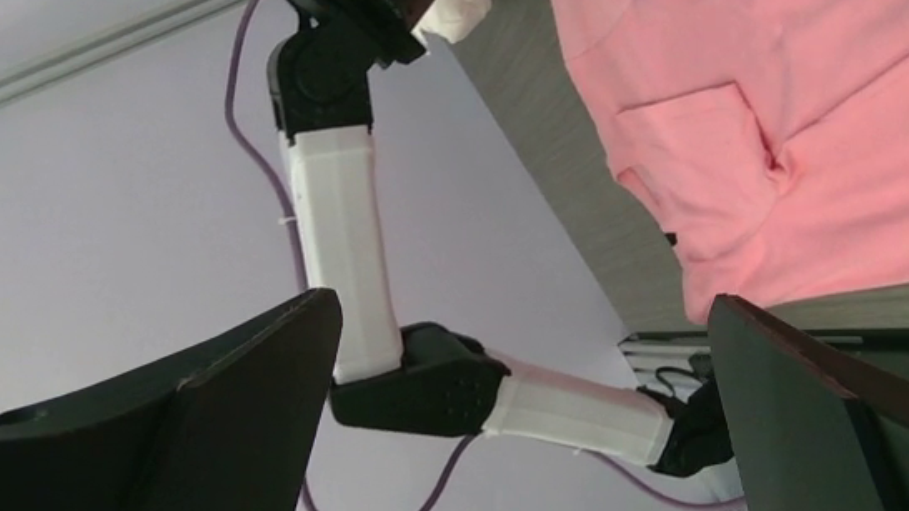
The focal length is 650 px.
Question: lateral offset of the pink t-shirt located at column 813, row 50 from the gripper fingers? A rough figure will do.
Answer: Right: 18 cm

